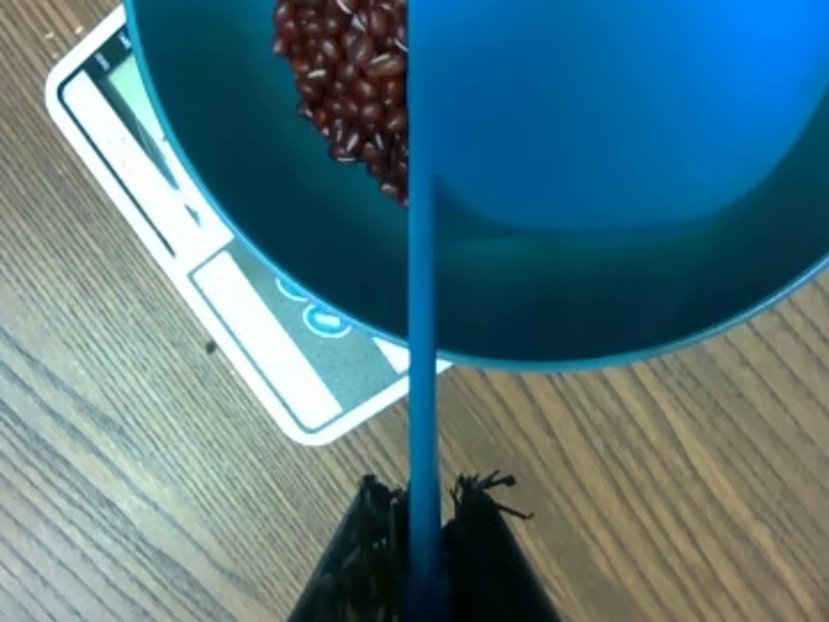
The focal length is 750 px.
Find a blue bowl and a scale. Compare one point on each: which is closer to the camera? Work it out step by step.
Blue bowl: pixel (781, 42), depth: about 16.9 cm
Scale: pixel (322, 370), depth: about 24.3 cm
Compare the depths: 16.9 < 24.3
Closer to the camera: blue bowl
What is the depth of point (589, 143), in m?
0.186
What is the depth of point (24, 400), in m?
0.271
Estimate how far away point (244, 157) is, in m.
0.171
